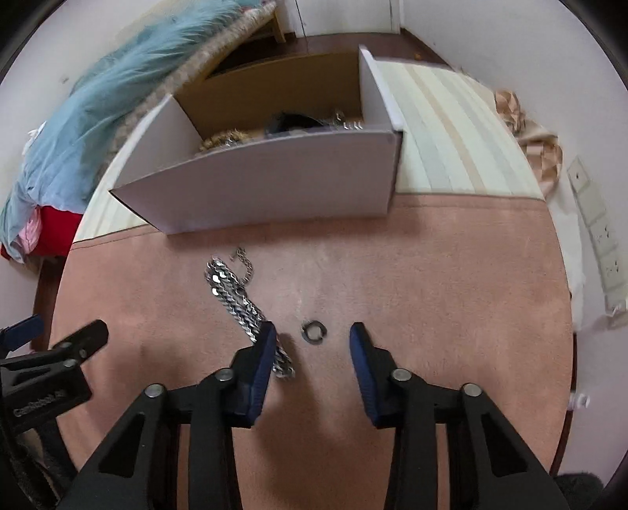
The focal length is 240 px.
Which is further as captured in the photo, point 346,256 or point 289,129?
point 289,129

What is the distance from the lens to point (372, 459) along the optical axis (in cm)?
9.9

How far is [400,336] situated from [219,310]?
111mm

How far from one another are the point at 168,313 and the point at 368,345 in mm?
140

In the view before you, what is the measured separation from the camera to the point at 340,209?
0.476 ft

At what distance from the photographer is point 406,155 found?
16.7 cm

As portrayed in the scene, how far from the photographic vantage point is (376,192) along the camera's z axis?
0.127m

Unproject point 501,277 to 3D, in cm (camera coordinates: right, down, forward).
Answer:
(12.2, 0.7, 12.2)

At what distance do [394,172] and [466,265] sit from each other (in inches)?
2.94

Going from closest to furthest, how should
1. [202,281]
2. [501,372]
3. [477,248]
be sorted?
[501,372]
[477,248]
[202,281]

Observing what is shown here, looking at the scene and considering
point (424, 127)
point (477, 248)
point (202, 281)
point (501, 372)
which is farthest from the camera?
point (424, 127)

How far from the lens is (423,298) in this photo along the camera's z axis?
128 mm

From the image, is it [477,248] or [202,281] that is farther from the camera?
[202,281]

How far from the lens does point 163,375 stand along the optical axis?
5.31 inches

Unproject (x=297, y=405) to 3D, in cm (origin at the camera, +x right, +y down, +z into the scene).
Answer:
(-0.8, 7.7, 11.8)

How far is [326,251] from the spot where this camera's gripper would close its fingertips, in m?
0.050

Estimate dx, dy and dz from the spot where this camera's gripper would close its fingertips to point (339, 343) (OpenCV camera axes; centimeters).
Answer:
(1.3, 0.6, -0.2)

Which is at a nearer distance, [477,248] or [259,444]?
[259,444]

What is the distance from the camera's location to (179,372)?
134mm

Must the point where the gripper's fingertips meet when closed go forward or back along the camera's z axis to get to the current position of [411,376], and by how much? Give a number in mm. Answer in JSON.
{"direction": "back", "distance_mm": 56}

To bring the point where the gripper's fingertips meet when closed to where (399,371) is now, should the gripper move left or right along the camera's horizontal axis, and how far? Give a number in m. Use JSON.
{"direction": "right", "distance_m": 0.030}

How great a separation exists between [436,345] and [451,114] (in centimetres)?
22.3

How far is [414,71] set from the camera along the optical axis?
22.2 centimetres

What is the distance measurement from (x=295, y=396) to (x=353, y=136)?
0.435 feet

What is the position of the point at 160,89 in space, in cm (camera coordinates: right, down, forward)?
(-37.9, -44.3, 38.9)

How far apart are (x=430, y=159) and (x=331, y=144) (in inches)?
4.47

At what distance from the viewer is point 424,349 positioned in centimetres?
11.8
